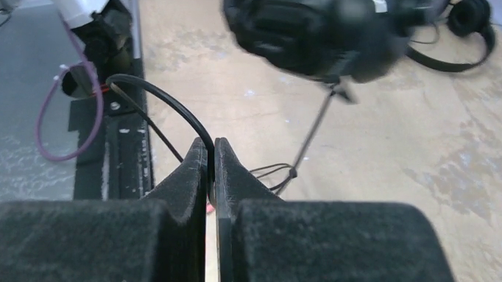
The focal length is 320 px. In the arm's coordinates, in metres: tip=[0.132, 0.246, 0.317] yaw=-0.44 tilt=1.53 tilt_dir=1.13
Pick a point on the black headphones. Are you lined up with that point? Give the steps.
Black headphones: pixel (329, 34)
Where the gripper would land if lowered vertically: (234, 270)
Error right in the image ~ 0.072 m
Error up in the image ~ 0.076 m
Image right, in the arm's axes = (cos(yaw), sin(yaw)) = (cos(-0.44), sin(-0.44)) = (0.905, -0.426)
Image up, in the arm's axes = (-sin(yaw), cos(yaw)) = (0.426, 0.905)
Move = error right * image right + error up * image up = 0.072 * (0.905, -0.426) + 0.076 * (0.426, 0.905) = (0.098, 0.038) m
New position = tip + move = (0.132, 0.246) + (0.098, 0.038) = (0.230, 0.284) m
Length of the move = sqrt(0.098**2 + 0.038**2) = 0.105 m
Lined up (within 0.02 m)? 0.105 >= 0.02, so no
